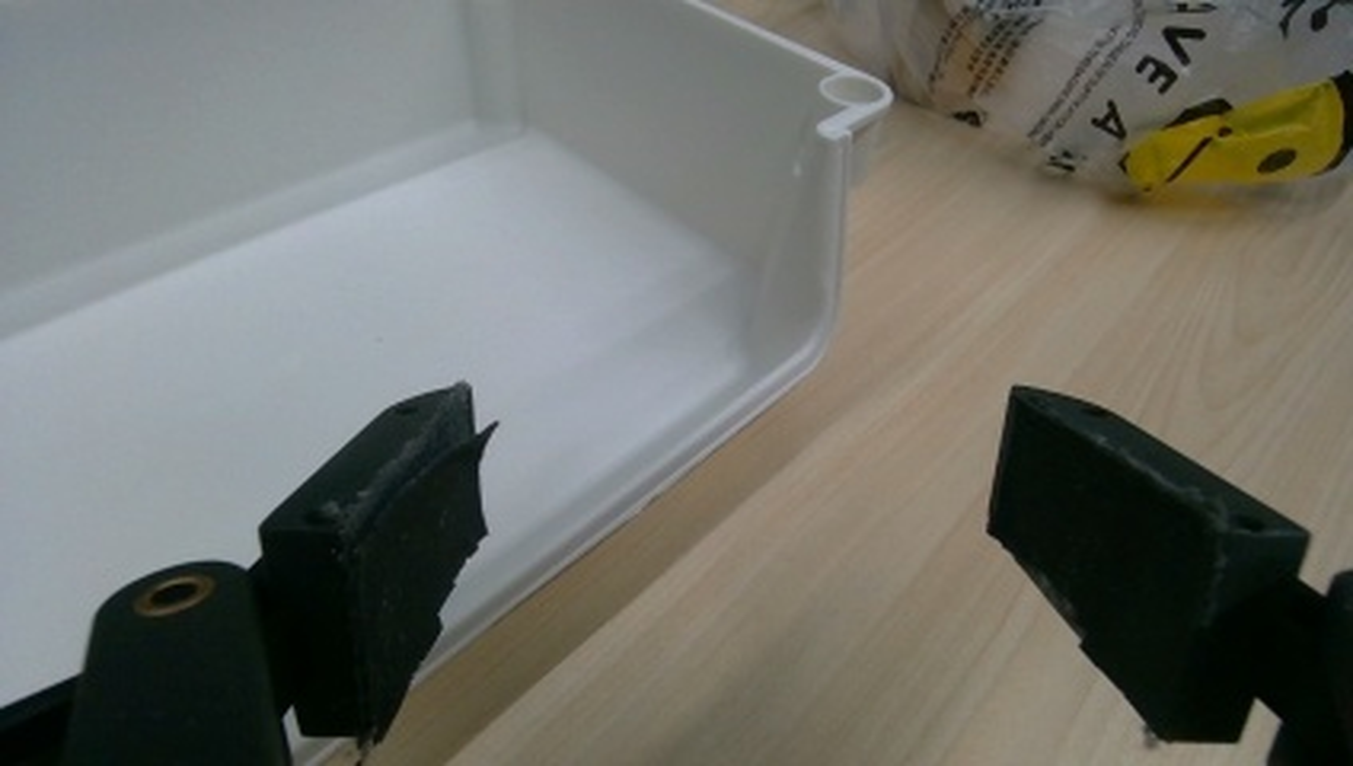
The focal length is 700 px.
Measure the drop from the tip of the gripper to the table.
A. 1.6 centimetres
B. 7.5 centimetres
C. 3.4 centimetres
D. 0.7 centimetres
B.
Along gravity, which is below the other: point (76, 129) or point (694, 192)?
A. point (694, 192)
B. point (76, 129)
A.
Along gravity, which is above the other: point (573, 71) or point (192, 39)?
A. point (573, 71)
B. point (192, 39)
B.
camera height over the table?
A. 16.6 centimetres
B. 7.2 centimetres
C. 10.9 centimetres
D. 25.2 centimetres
A.
